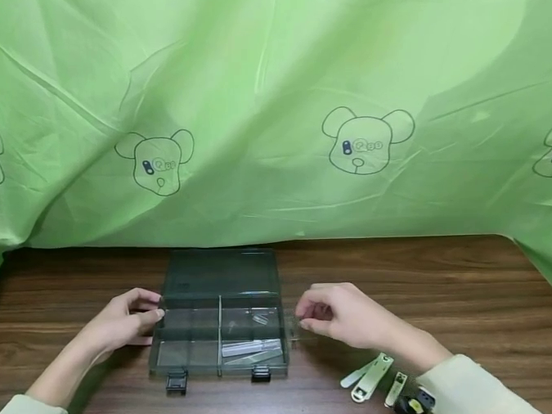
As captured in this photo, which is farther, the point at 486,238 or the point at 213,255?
the point at 486,238

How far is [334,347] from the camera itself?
57.4cm

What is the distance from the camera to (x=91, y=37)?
1.340ft

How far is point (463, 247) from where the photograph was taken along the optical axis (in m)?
0.78

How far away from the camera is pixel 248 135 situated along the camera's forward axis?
20.65 inches

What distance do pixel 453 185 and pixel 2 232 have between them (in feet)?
2.43

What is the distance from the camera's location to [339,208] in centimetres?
65.2

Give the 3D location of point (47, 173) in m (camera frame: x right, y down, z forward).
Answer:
(-0.317, -0.053, 0.499)

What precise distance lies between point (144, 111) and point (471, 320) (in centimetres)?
60.1

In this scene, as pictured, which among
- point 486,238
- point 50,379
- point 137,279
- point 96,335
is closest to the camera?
point 50,379

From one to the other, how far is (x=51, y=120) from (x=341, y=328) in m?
0.47

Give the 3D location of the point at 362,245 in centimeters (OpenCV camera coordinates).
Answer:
(16.7, 8.4, 76.4)

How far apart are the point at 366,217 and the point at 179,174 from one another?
0.34 meters

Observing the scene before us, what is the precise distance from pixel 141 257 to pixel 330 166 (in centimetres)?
41.0

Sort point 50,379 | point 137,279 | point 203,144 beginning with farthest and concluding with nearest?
1. point 137,279
2. point 203,144
3. point 50,379

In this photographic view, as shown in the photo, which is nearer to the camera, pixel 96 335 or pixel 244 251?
pixel 96 335

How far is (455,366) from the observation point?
16.29 inches

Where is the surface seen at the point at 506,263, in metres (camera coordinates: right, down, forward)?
(0.421, 0.117, 0.751)

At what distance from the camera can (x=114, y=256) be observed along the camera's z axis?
0.71 meters

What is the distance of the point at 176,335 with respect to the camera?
1.876 feet

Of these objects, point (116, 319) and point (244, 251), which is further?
point (244, 251)

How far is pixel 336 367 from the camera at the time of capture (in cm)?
55.1

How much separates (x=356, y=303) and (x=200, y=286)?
0.28 metres
